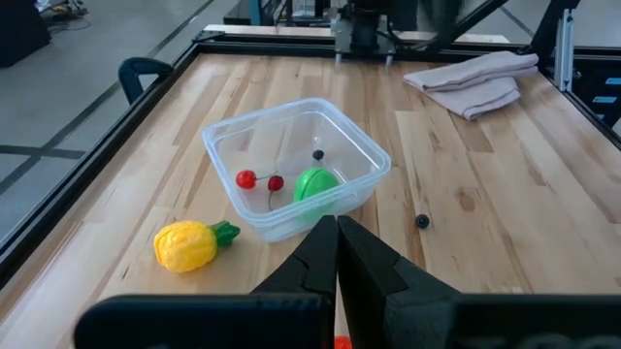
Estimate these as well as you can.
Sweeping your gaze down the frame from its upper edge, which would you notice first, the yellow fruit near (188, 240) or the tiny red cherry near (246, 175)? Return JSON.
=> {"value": "the tiny red cherry"}
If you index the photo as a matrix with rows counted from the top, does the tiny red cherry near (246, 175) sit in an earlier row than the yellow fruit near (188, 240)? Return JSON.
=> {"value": "yes"}
